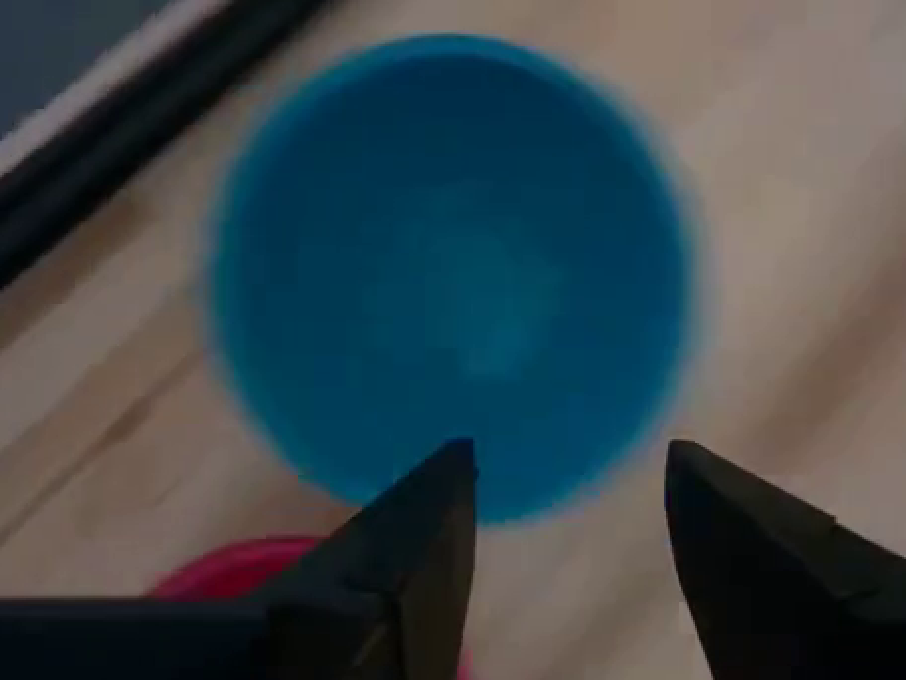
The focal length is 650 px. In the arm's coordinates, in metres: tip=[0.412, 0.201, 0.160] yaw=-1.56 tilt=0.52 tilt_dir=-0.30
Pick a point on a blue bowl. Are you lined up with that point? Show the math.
Blue bowl: pixel (452, 267)
Spot straight below the gripper: (506, 467)
Error right in the picture ≈ -0.016 m
Error up in the picture ≈ 0.075 m
Picture right, in the arm's axes = (cos(yaw), sin(yaw)) = (cos(-1.56), sin(-1.56)) = (0.011, -1.000)
Picture up, in the arm's axes = (-sin(yaw), cos(yaw)) = (1.000, 0.011)
Move = error right * picture right + error up * picture up = -0.016 * (0.011, -1.000) + 0.075 * (1.000, 0.011) = (0.075, 0.017) m
New position = tip + move = (0.412, 0.201) + (0.075, 0.017) = (0.487, 0.218) m
Length of the move = sqrt(0.075^2 + 0.017^2) = 0.077 m
Lined up (within 0.02 m)? 0.077 >= 0.02, so no
